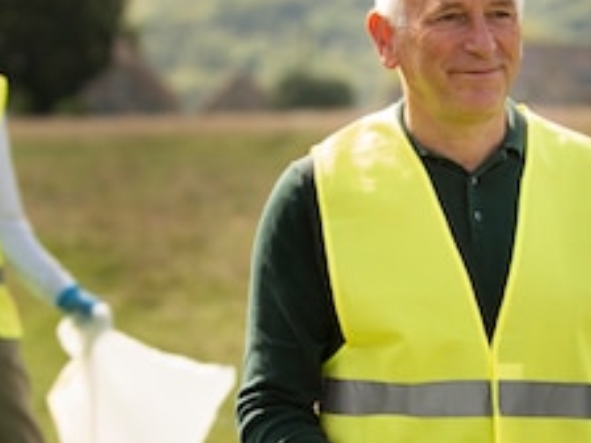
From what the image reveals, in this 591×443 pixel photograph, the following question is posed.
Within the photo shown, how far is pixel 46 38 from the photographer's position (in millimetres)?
65528

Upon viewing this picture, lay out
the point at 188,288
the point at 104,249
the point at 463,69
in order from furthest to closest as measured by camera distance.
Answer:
the point at 104,249, the point at 188,288, the point at 463,69

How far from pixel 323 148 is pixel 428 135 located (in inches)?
7.2

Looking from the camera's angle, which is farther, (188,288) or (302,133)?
(302,133)

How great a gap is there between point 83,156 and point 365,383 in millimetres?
34132

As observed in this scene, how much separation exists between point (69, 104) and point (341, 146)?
6285 centimetres

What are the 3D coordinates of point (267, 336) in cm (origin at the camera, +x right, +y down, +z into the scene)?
(-5, 19, 327)

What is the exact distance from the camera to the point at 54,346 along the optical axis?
1404cm

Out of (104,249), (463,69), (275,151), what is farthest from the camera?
(275,151)

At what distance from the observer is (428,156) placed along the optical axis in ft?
10.9

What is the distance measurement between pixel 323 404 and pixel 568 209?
0.53 meters

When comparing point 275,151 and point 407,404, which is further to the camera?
point 275,151

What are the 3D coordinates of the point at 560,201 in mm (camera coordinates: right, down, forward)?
(448, -34, 3293)

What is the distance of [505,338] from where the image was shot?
321cm

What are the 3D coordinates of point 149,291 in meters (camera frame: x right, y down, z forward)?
(-1.26, 0.61, 17.19)

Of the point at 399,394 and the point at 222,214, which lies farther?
the point at 222,214

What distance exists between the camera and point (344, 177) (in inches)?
130

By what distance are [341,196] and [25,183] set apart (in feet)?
90.7

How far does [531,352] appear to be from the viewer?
3219 mm

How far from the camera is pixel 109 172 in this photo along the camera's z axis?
107ft

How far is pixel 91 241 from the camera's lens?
21.5 m

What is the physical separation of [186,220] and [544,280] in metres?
20.5

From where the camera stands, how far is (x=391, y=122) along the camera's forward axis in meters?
3.38
